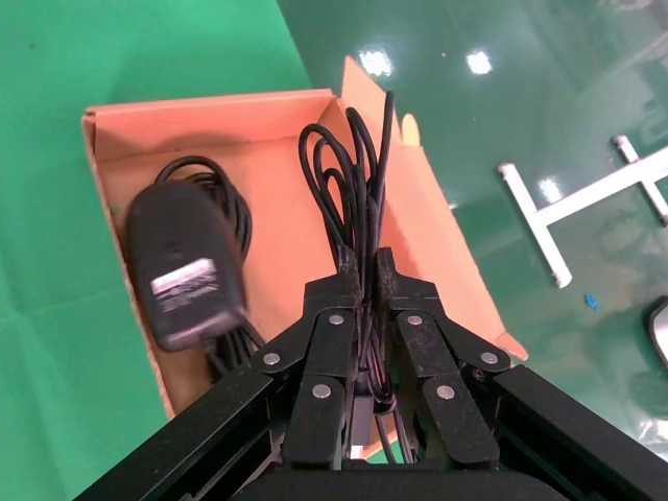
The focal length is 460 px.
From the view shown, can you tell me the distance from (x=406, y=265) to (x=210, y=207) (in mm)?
145

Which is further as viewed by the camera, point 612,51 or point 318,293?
point 612,51

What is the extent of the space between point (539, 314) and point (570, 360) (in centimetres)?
18.9

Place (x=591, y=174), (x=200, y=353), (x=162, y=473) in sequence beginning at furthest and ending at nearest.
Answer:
(x=591, y=174) → (x=200, y=353) → (x=162, y=473)

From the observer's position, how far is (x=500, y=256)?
1.52 meters

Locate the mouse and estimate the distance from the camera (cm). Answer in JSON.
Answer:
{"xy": [182, 266], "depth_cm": 23.5}

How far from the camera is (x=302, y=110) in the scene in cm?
34.6

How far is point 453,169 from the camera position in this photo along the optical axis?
1563 millimetres

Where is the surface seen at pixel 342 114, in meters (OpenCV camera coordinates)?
(0.007, -0.103, 0.345)

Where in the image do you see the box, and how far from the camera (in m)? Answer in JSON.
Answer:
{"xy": [203, 102], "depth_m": 0.296}

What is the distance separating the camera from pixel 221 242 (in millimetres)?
245

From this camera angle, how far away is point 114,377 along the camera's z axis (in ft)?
0.86

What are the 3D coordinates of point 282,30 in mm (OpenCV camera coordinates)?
(-48, -203, 421)

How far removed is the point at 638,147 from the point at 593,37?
673 millimetres

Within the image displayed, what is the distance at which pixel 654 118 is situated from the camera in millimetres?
2322

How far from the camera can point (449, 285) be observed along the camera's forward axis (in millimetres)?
355

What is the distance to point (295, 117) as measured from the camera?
35.1cm

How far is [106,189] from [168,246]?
9.4 cm

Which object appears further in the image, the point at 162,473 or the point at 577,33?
the point at 577,33
